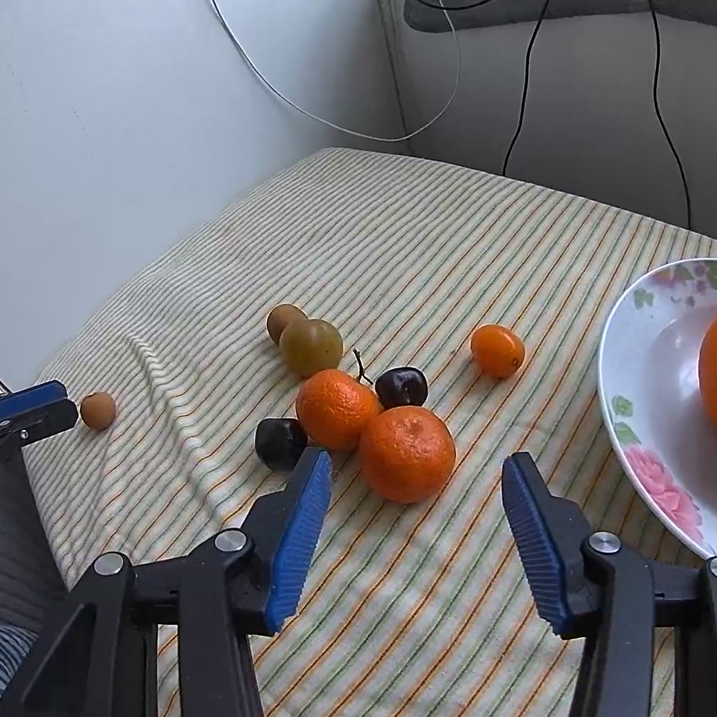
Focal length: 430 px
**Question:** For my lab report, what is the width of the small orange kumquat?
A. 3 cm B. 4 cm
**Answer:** A

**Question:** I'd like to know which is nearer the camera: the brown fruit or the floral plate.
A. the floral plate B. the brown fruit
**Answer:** A

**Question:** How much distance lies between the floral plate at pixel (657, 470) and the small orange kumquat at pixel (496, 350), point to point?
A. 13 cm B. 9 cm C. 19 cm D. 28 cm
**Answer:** B

